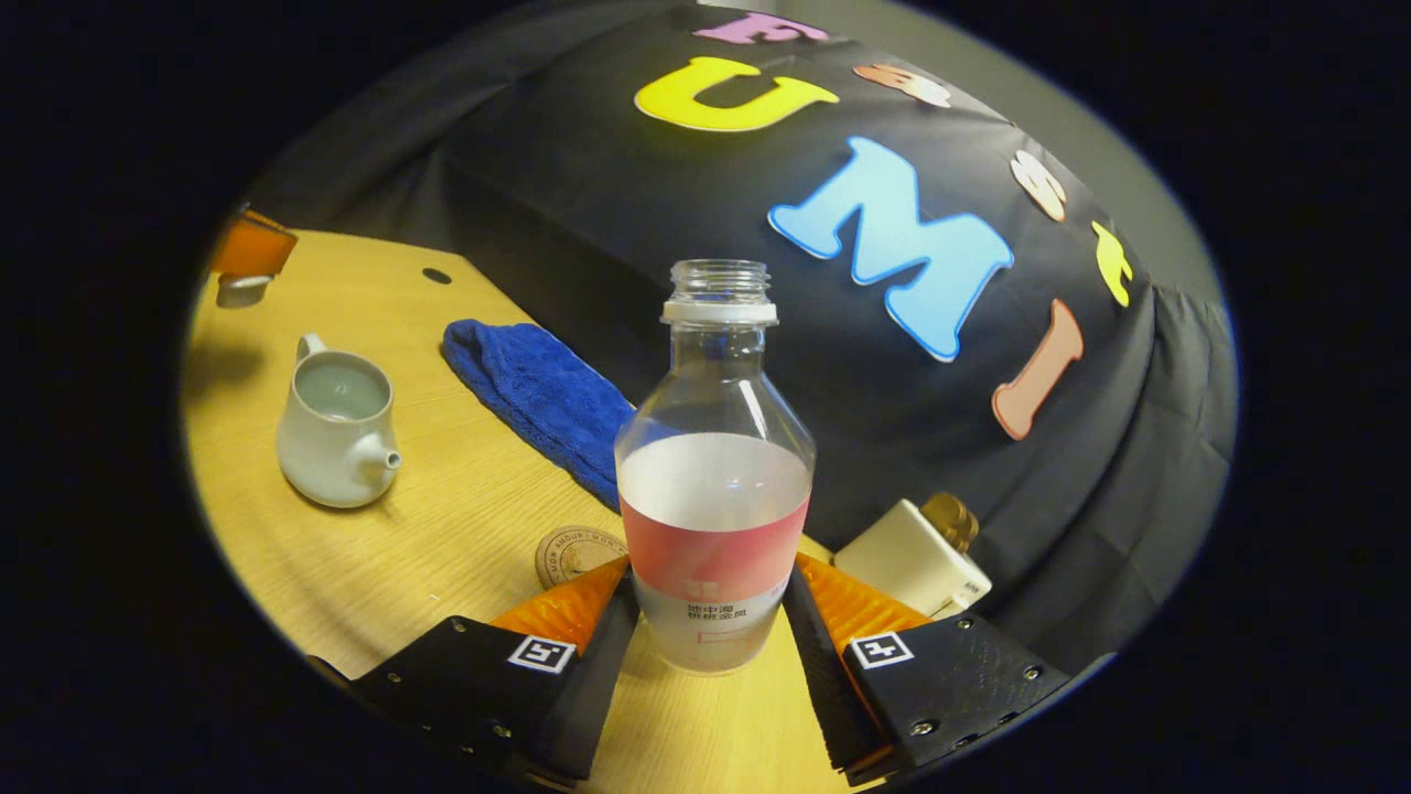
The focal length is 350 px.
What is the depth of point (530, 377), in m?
0.302
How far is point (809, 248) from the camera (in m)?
0.424
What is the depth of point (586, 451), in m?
0.269
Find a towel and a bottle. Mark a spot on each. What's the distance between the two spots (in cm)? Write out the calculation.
Towel: at (546, 393), depth: about 29.4 cm
Bottle: at (712, 450), depth: about 8.0 cm
Difference in the image plane: about 15.0 cm
Depth difference = 29.4 - 8.0 = 21.4 cm
Straight-line distance = sqrt(difference in the image plane^2 + depth difference^2) = sqrt(15.0^2 + 21.4^2) = 26.1 cm
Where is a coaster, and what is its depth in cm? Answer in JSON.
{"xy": [575, 549], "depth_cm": 19.0}
